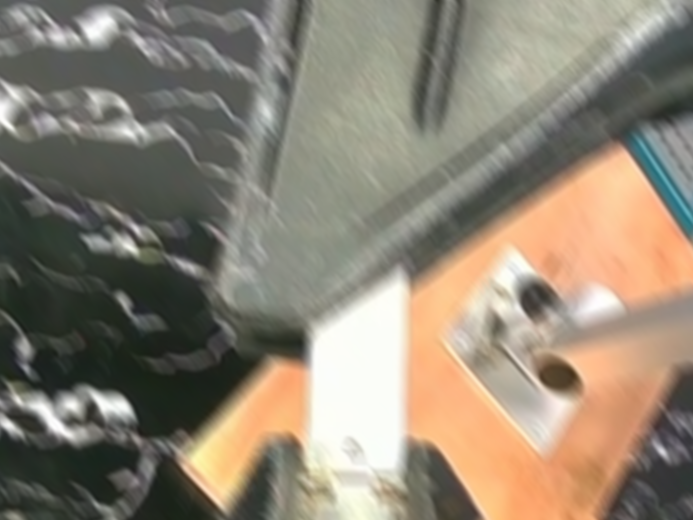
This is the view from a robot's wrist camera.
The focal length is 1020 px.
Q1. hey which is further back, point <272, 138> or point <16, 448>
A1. Point <16, 448> is the more distant one.

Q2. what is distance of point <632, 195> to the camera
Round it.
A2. It's 0.76 metres away.

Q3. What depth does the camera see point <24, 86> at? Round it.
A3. Roughly 0.53 metres.

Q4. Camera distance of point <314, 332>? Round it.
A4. I'd estimate 0.14 metres.

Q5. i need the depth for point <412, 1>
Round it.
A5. The camera is 0.15 metres from point <412, 1>.

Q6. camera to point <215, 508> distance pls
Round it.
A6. 0.51 metres from the camera.

